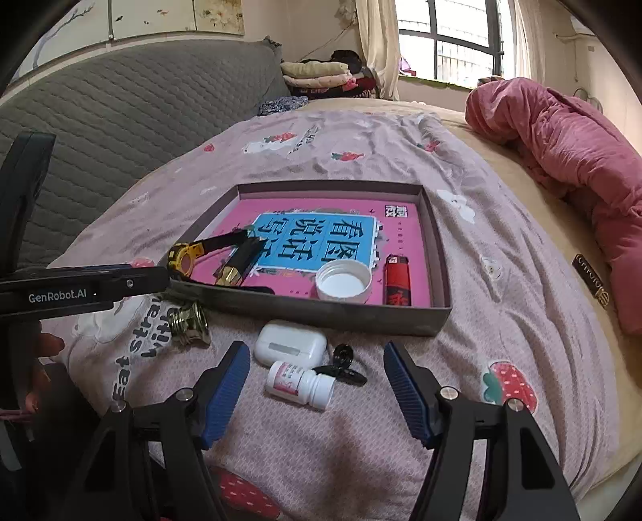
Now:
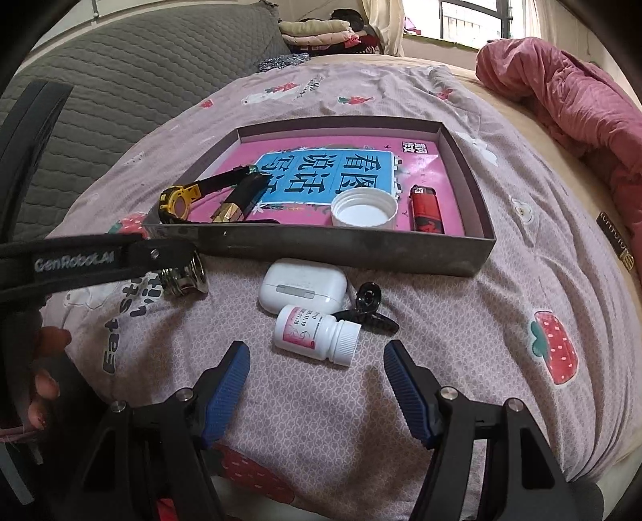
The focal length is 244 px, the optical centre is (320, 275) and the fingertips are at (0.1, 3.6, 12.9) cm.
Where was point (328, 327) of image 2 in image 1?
[309, 379]
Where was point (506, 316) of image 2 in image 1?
[462, 368]
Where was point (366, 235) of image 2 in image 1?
[342, 306]
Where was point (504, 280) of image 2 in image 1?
[462, 338]
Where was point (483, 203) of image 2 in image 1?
[446, 273]
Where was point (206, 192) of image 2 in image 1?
[209, 250]
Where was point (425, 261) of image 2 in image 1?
[392, 325]
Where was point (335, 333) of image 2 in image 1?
[314, 384]
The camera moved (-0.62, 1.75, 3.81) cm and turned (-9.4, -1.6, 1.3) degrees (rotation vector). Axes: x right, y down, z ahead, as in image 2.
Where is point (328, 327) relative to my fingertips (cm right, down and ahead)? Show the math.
In image 1: (309, 379)
Lens distortion: too large to triangulate
Depth by eye ≈ 12.9 cm
Right of the camera = (x − centre x) × depth / focal length = (328 − 320) × 12.9 / 244 = 0.4 cm
Down from the camera = (y − centre y) × depth / focal length = (327 − 275) × 12.9 / 244 = 2.7 cm
Offset = (right, down, depth) − fingertips = (0.4, 2.7, 12.9) − (0.1, 3.6, 12.9) = (0.3, -0.9, 0.0) cm
Between the fingers? yes
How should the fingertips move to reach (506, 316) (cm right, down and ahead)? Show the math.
In image 1: (462, 368)
Lens distortion: too large to triangulate
Depth by eye ≈ 12.5 cm
Right of the camera ≈ 12.3 cm
Down from the camera ≈ 2.7 cm
Offset = (right, down, depth) − fingertips = (12.3, 2.7, 12.5) − (0.1, 3.6, 12.9) = (12.2, -0.9, -0.4) cm
Between the fingers? no
